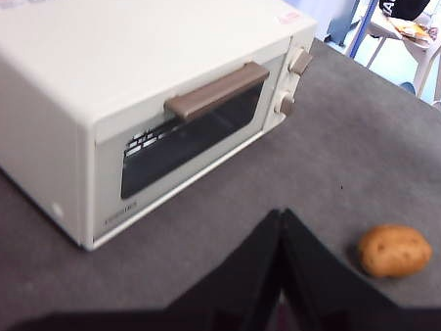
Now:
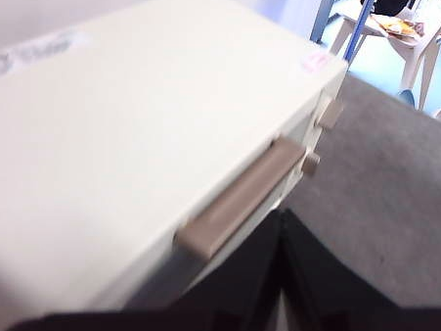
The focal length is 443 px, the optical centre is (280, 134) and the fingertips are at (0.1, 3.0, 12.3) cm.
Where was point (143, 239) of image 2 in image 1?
[137, 96]
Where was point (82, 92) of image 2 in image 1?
[112, 15]
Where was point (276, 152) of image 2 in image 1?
[247, 69]
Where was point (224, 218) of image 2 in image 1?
[200, 97]
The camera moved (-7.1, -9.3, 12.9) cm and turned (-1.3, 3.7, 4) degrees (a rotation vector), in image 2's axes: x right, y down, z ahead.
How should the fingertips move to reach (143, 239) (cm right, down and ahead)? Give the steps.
Same point in image 1: (137, 96)
Lens distortion: small
Without the rotation = (137, 96) rotated by (1.3, -3.7, -4) degrees = (102, 96)
Disparity in y = 96 − 239 = -143 px
Pixels from centre = 96 − 134 = -38 px
Depth = (focal length × move down − pixels from centre × move ahead) ÷ disparity = (443 × (-9.3) − (-38) × 12.9) ÷ (-143) = (-4119.9 − (-490.2)) ÷ (-143) = -3629.7 ÷ (-143) = 25.4 cm
Right of the camera = (x − centre x) × depth ÷ focal length = (143 − 280) × 25.4 ÷ 443 = -7.9 cm
Down from the camera = (y − centre y) × depth ÷ focal length = (239 − 134) × 25.4 ÷ 443 = 6.0 cm
From the fingertips = (right, down, depth) − fingertips = (-7.9, 6.0, 25.4) − (0.1, 3.0, 12.3) = (-8.0, 3.0, 13.1) cm
Between the fingers? no
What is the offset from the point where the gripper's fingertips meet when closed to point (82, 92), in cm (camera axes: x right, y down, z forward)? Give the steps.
Same point in image 1: (112, 15)
Lens distortion: small
Without the rotation = (112, 15) rotated by (1.3, -3.7, -4) degrees = (69, 14)
Disparity in y = 14 − 92 = -78 px
Pixels from centre = 14 − 134 = -120 px
Depth = (focal length × move down − pixels from centre × move ahead) ÷ disparity = (443 × (-9.3) − (-120) × 12.9) ÷ (-78) = (-4119.9 − (-1548)) ÷ (-78) = -2571.9 ÷ (-78) = 33.0 cm
Right of the camera = (x − centre x) × depth ÷ focal length = (82 − 280) × 33.0 ÷ 443 = -14.7 cm
Down from the camera = (y − centre y) × depth ÷ focal length = (92 − 134) × 33.0 ÷ 443 = -3.1 cm
From the fingertips = (right, down, depth) − fingertips = (-14.7, -3.1, 33.0) − (0.1, 3.0, 12.3) = (-14.8, -6.1, 20.7) cm
Between the fingers? no
